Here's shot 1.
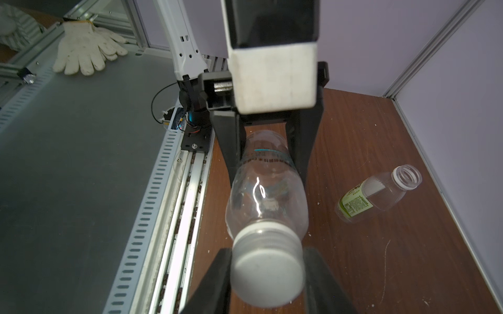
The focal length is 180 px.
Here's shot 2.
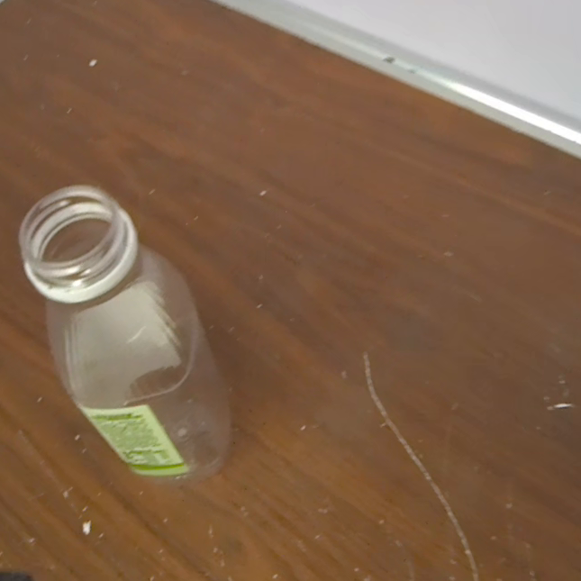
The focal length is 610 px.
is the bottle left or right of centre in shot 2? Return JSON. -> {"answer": "left"}
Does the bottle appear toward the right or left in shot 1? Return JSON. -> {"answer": "right"}
